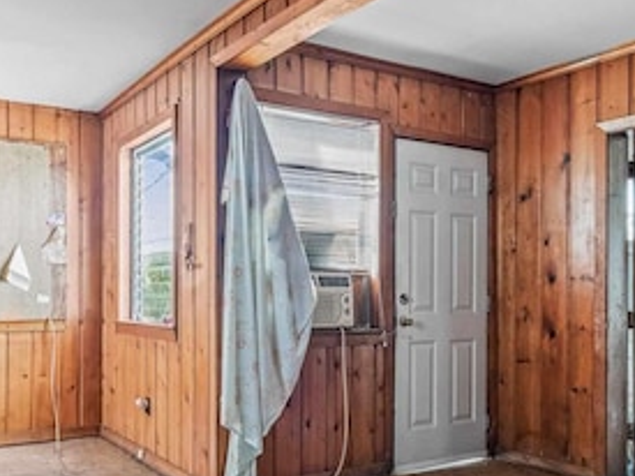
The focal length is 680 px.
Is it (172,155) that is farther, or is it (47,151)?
(47,151)

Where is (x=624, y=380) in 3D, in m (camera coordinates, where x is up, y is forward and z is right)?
(-0.86, 4.25, 1.80)

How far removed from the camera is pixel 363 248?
423cm

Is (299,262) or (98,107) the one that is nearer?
(299,262)

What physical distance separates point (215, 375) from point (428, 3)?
2120 millimetres

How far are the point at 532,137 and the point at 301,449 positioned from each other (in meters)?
2.55

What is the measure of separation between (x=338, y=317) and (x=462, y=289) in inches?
43.7

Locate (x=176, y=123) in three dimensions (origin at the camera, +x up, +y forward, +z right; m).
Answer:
(0.69, 4.09, -0.87)

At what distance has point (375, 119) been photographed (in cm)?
427

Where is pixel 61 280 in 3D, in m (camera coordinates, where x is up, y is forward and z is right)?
(-0.33, 4.95, -1.96)

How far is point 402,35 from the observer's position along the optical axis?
3.88 m

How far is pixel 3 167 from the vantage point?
15.6ft

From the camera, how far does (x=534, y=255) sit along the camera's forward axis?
15.3ft

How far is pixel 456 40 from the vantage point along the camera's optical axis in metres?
3.99

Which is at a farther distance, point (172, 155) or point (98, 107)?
point (98, 107)

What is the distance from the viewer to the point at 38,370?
478 centimetres

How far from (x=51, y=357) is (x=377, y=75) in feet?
10.0

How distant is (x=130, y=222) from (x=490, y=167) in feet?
8.36

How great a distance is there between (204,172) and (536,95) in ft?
7.66

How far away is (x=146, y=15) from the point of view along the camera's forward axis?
3.41 m

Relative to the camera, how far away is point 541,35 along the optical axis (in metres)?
3.97
